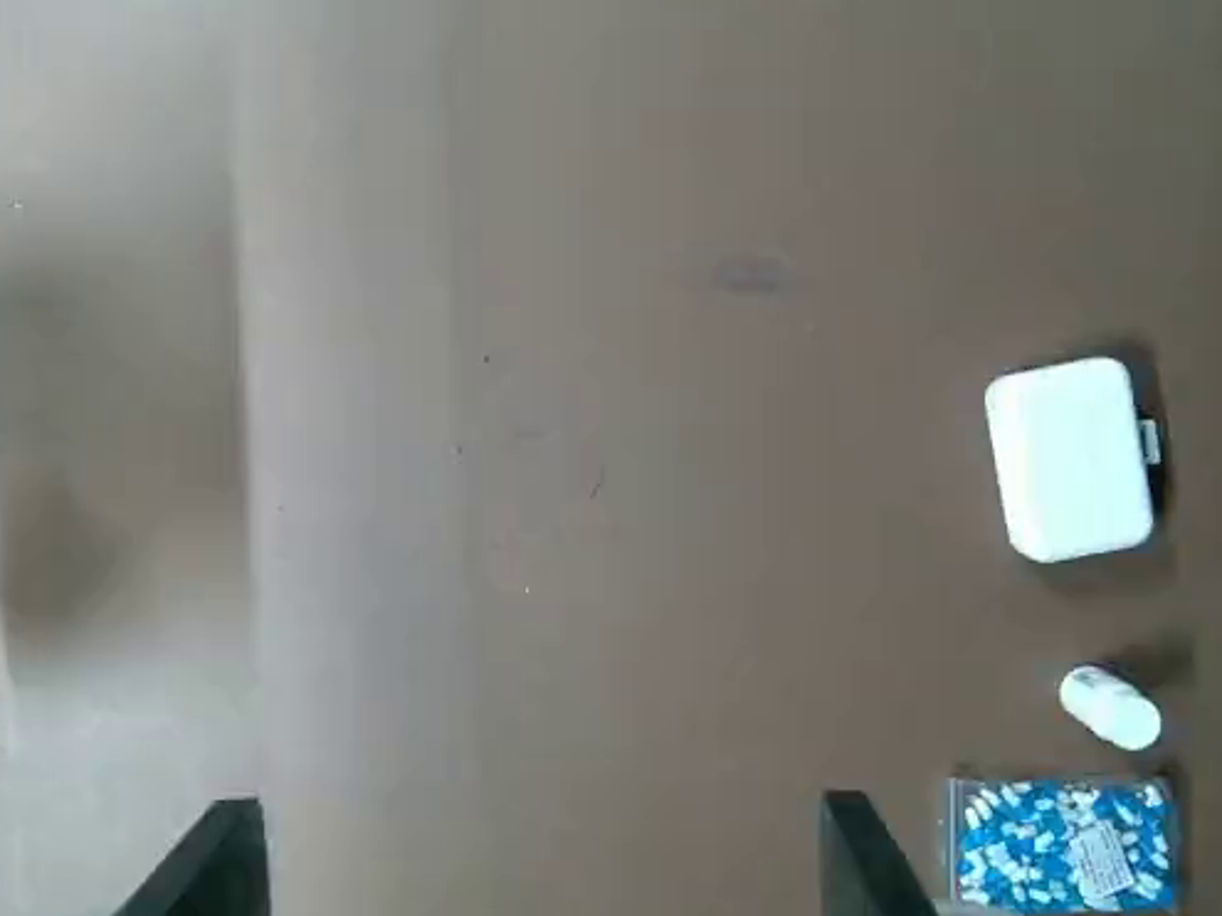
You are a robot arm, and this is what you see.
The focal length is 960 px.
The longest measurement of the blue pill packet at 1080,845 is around 13.5 cm.
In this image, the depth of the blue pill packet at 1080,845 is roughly 56.6 cm.
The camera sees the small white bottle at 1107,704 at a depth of 52.8 cm.
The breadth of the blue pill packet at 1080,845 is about 7.9 cm.
